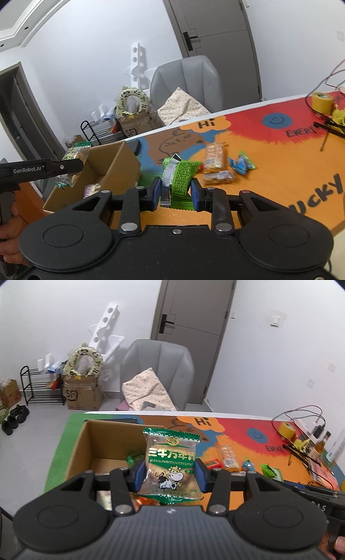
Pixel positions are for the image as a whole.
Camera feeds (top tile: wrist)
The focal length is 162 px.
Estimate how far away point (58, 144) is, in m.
2.223
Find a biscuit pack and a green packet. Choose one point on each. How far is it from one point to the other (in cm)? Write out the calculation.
Biscuit pack: at (213, 158), depth ≈ 32.0 cm
Green packet: at (182, 182), depth ≈ 12.8 cm
Difference across the image ≈ 7.0 cm
Depth difference = 32.0 − 12.8 = 19.2 cm
Total distance = √(difference across the image² + depth difference²) = √(7.0² + 19.2²) = 20.4 cm
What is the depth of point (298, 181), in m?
0.225
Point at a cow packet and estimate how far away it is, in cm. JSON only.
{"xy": [76, 153], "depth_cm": 19.7}
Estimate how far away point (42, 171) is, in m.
0.122
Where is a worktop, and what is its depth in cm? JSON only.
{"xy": [280, 172], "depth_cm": 25.8}
